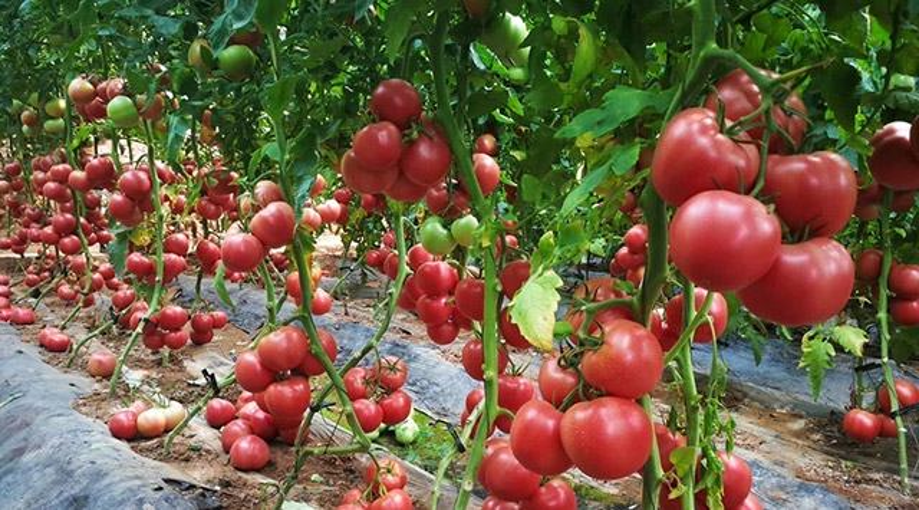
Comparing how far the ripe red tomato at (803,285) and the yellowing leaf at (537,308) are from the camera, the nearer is the ripe red tomato.
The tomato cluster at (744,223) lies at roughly 0.59 metres from the camera.
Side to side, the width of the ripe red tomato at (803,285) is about 0.08 metres.
